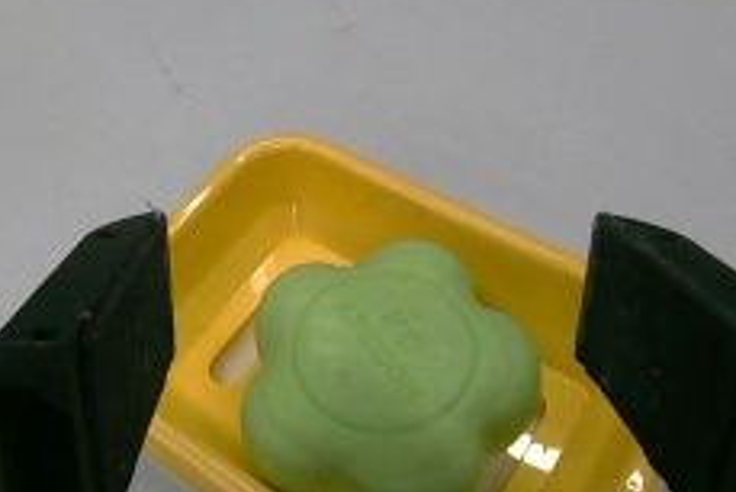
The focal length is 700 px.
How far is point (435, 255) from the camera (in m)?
0.16
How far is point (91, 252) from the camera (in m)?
0.09
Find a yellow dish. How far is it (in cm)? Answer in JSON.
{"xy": [297, 204], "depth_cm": 20.8}
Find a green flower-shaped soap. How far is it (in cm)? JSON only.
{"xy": [396, 387], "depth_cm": 14.1}
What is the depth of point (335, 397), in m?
0.14
